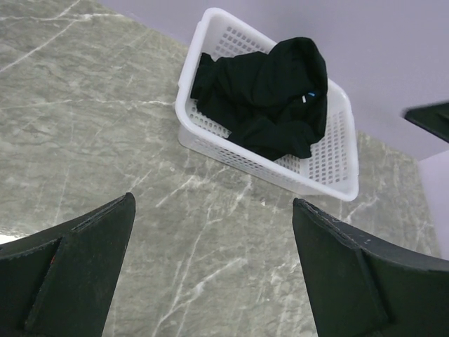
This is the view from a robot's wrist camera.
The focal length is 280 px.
Measured from the fingertips, the t-shirts at <270, 95> is 36 centimetres away.
Straight-line range from the fingertips to the basket at <330, 163>: 45 centimetres.
